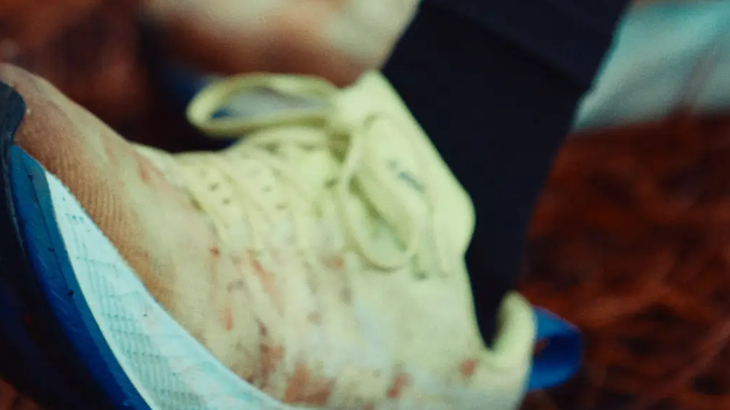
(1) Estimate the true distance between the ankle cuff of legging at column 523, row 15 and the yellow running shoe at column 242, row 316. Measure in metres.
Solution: Approx. 0.169 metres
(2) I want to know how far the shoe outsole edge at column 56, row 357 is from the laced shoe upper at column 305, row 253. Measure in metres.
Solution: Approx. 0.123 metres
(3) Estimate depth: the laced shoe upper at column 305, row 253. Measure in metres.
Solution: Approx. 0.848 metres
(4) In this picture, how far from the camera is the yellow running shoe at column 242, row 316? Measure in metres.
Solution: Approx. 0.815 metres
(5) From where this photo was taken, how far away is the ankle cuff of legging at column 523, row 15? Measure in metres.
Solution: Approx. 0.864 metres
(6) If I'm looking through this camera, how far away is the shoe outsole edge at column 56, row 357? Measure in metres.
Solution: Approx. 0.772 metres
